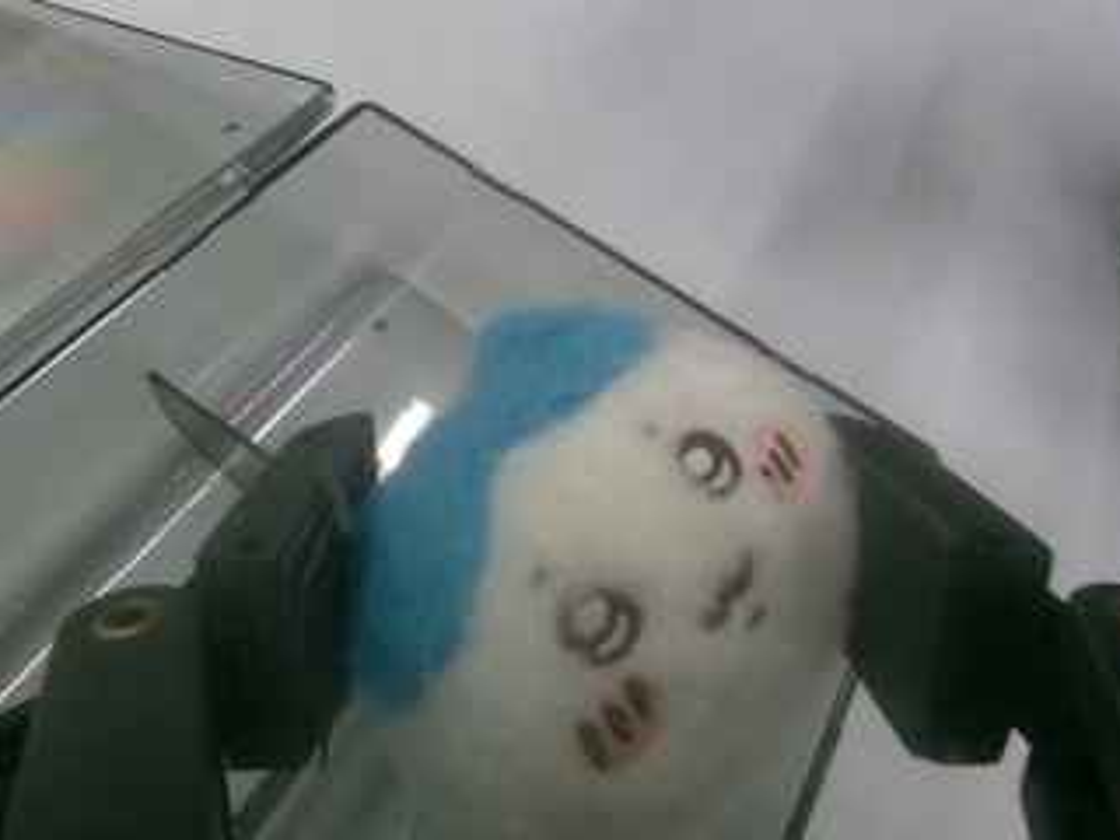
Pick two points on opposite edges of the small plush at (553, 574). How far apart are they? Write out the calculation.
Physical size ~ 4.9 cm
Edges: (351, 574), (852, 574)
Size in the image = 852 - 351 = 501 px
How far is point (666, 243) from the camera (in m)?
0.20
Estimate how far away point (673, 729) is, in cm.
6.3
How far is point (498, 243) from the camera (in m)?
0.19
